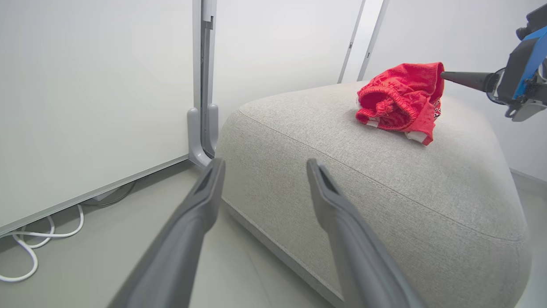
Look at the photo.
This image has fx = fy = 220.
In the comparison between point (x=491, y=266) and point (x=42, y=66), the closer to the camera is point (x=491, y=266).
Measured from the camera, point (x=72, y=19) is 367 millimeters away.
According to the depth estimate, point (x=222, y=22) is 613 millimeters from the camera.
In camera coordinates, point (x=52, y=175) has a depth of 448 millimeters.
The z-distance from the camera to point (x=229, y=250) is 536 millimeters.
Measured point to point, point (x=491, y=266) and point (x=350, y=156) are 204 millimeters apart.
